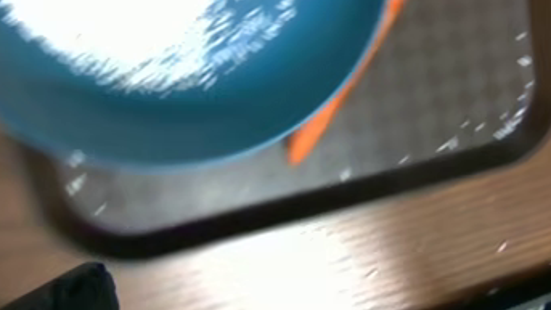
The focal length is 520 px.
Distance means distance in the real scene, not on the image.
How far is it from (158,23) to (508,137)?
0.703ft

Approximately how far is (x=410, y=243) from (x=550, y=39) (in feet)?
0.505

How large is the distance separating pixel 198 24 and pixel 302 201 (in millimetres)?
114

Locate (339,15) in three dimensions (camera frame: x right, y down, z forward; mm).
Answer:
(33, -71, 258)

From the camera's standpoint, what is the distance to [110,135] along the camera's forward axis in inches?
9.90

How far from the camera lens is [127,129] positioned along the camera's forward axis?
25.7 centimetres

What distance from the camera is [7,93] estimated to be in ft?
0.789

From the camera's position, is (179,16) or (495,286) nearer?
(179,16)

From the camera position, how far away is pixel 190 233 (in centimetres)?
30.4

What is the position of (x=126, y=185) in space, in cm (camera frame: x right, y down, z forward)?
(-7.7, 1.5, 29.2)

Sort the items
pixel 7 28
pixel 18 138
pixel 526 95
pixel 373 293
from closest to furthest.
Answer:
1. pixel 7 28
2. pixel 18 138
3. pixel 526 95
4. pixel 373 293

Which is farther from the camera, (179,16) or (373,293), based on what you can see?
(373,293)

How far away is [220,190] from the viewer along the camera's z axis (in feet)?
0.978

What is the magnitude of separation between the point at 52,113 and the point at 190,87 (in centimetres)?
6.4

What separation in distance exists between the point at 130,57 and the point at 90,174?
65mm

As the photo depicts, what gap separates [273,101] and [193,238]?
0.093 metres

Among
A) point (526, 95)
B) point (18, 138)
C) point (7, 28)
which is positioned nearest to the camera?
point (7, 28)

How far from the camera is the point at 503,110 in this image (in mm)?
302

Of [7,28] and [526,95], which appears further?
[526,95]

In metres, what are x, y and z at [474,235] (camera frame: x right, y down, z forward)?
(0.128, 0.052, 0.325)

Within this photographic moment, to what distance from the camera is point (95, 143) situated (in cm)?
24.5

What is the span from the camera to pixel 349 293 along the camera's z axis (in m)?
0.326

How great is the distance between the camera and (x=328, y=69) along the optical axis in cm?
25.7
